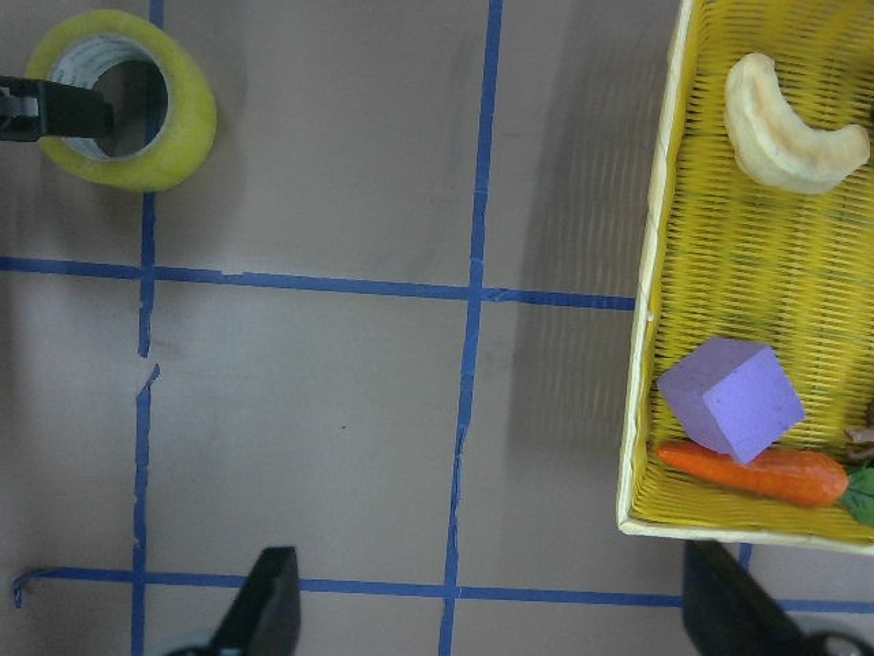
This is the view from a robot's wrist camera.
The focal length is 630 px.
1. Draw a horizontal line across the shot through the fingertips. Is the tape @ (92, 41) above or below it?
Above
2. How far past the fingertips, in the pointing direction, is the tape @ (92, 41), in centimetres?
Approximately 27.2 cm
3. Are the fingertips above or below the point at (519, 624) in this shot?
Above
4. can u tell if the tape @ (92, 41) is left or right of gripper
Left
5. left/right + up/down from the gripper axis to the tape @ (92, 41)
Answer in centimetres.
Left by 24.1 cm, up by 21.9 cm
